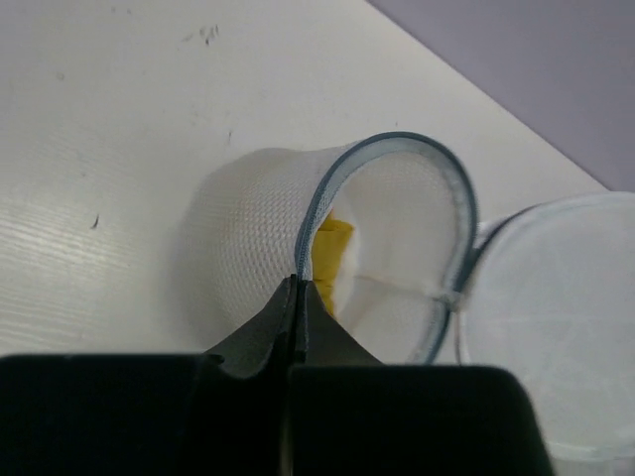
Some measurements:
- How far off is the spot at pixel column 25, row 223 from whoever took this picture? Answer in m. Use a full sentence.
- The spot at pixel column 25, row 223 appears at a camera distance of 0.287 m.
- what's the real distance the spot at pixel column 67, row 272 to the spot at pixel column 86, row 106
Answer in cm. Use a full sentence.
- The distance of the spot at pixel column 67, row 272 from the spot at pixel column 86, row 106 is about 13.8 cm.
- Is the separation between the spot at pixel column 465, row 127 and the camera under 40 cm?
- No.
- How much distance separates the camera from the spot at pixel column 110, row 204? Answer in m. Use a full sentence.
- The z-distance from the camera to the spot at pixel column 110, row 204 is 0.318 m.
